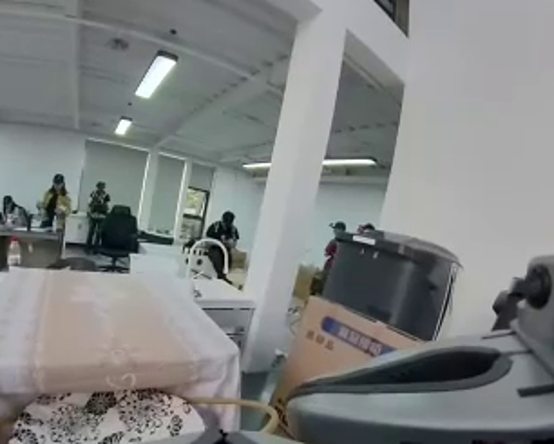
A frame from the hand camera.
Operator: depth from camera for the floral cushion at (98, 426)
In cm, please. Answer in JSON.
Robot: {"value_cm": 39.1}
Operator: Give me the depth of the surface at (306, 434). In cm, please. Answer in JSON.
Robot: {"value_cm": 7.8}
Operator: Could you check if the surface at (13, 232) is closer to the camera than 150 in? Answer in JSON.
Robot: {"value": true}
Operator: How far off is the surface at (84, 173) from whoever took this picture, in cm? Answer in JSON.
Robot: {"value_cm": 464.6}
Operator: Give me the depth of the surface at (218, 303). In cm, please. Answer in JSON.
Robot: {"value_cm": 147.2}
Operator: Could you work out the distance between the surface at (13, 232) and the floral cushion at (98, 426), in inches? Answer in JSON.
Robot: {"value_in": 126.4}
